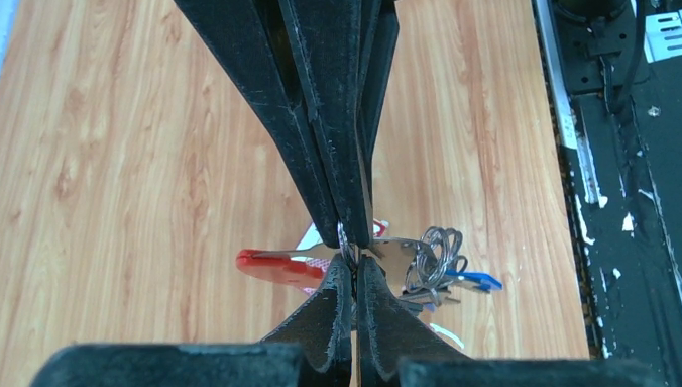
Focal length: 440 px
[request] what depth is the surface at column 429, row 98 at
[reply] 444mm.
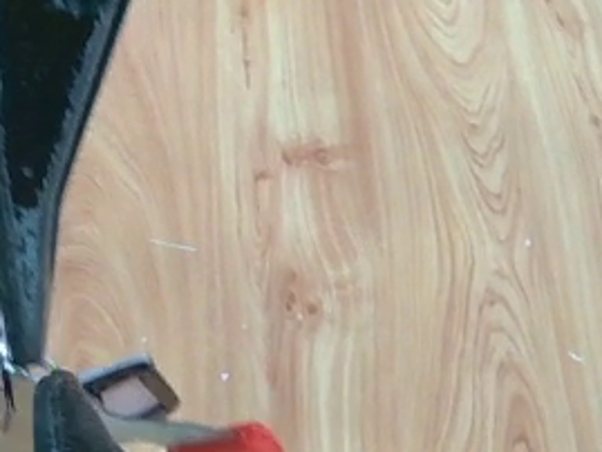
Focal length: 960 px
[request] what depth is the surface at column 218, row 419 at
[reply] 430mm.
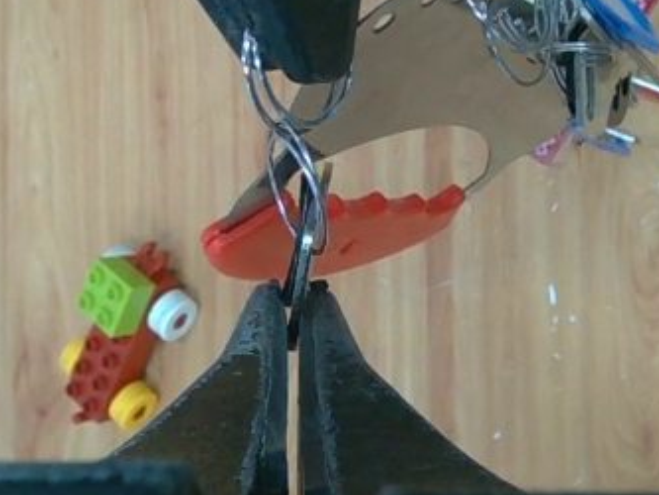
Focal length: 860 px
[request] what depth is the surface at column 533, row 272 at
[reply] 384mm.
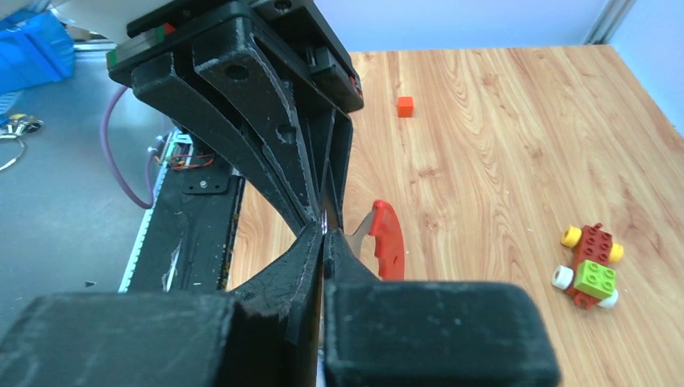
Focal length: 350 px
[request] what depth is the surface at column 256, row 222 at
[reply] 496mm.
